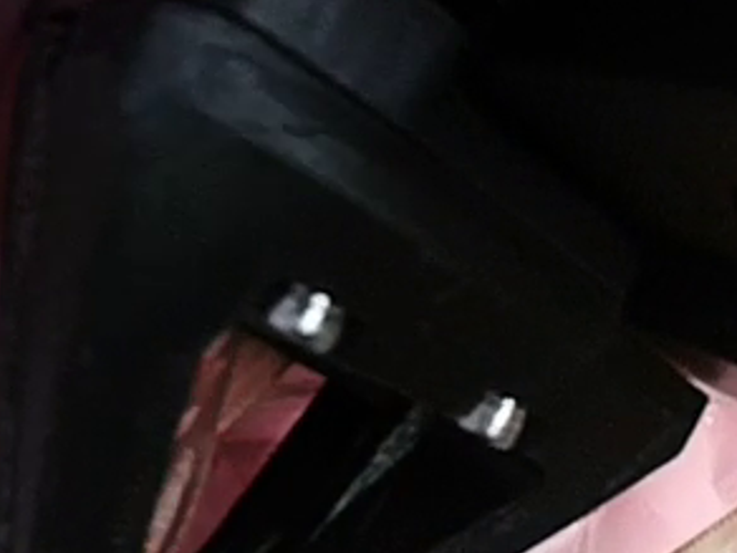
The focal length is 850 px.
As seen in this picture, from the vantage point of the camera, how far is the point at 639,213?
0.063m

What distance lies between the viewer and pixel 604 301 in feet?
0.220

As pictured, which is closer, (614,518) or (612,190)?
(612,190)

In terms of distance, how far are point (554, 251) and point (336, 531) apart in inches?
1.51

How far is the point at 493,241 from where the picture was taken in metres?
0.060

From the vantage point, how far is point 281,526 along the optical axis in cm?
8.8

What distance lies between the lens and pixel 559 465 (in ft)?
0.247

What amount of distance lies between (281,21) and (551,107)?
1.8 centimetres

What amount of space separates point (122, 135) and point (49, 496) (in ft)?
0.095

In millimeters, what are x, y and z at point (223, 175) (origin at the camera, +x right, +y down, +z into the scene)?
(-9, -6, 51)

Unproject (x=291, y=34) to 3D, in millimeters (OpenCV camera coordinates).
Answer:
(-4, -14, 49)

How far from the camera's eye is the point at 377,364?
0.062 m

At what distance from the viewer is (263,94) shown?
1.95 inches

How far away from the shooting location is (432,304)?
0.198 feet

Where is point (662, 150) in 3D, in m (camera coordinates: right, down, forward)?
(0.018, -0.008, 0.049)

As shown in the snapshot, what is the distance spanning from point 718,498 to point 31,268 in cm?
11.9

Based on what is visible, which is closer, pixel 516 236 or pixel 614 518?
pixel 516 236

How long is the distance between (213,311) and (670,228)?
0.113 feet

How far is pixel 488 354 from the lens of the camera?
2.56 inches

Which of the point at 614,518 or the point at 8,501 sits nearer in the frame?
the point at 8,501
